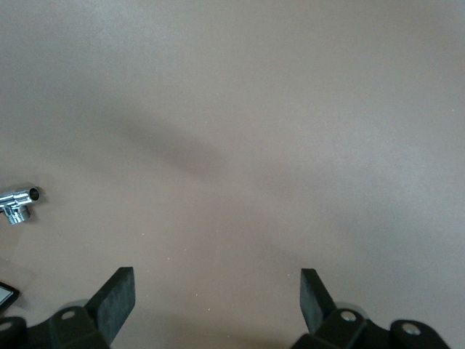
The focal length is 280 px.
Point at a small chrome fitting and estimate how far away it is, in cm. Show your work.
Location: (13, 201)
Edges: (16, 190), (25, 220)
Size in the image = √((25 − 16)² + (220 − 190)²) = 31 px
Real size ≈ 3.6 cm
Distance from the camera = focal length × real size ÷ size in the image = 280 × 3.6 ÷ 31 = 32.5 cm
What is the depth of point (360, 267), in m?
0.335
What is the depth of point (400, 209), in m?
0.316
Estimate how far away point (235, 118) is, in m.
0.295
